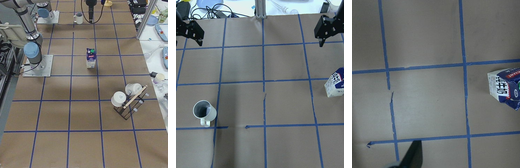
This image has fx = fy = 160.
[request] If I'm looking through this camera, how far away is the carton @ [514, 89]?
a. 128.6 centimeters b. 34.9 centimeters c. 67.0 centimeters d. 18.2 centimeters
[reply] b
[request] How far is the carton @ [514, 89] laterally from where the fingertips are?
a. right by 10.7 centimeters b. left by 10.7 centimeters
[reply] a
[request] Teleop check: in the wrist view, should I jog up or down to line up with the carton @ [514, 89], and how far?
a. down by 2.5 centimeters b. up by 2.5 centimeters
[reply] b
